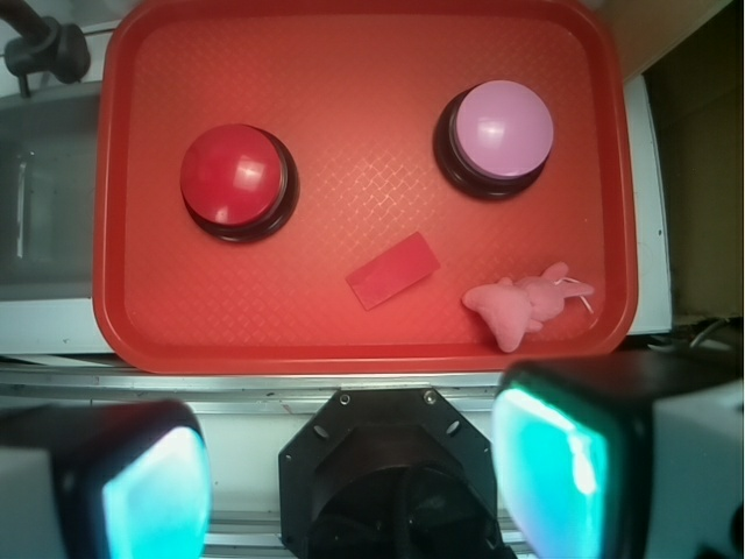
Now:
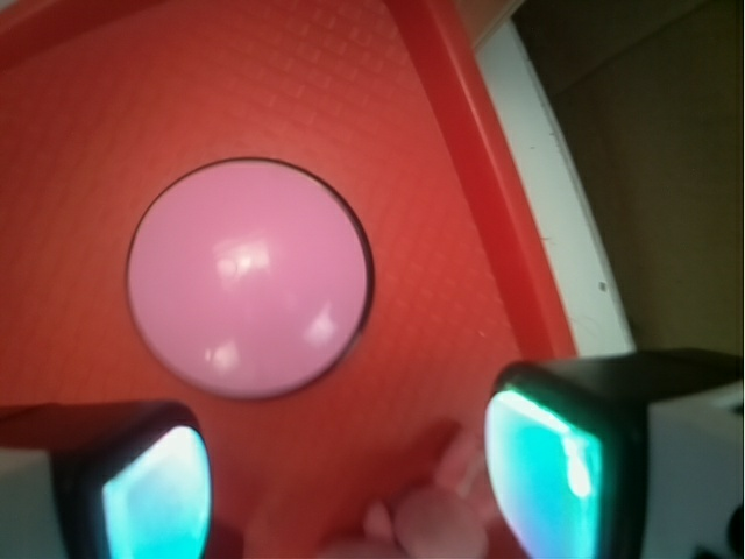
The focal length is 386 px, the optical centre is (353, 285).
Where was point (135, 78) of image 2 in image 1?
[466, 45]
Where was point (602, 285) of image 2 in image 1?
[659, 231]
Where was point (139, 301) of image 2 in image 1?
[461, 117]
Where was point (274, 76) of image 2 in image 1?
[525, 65]
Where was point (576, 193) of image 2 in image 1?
[657, 178]
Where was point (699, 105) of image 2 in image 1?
[727, 136]
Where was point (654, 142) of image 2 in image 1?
[704, 155]
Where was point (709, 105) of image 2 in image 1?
[731, 136]
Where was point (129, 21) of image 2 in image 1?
[470, 21]
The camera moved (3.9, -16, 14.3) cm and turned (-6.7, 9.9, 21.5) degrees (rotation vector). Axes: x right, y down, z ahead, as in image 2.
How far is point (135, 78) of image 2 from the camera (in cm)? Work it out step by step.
In image 1: (466, 45)
Lens distortion: too large to triangulate
Estimated depth ≈ 13.5 cm
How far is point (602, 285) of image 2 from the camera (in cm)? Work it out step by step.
In image 1: (659, 231)
Lens distortion: too large to triangulate
Estimated depth ≈ 18.5 cm
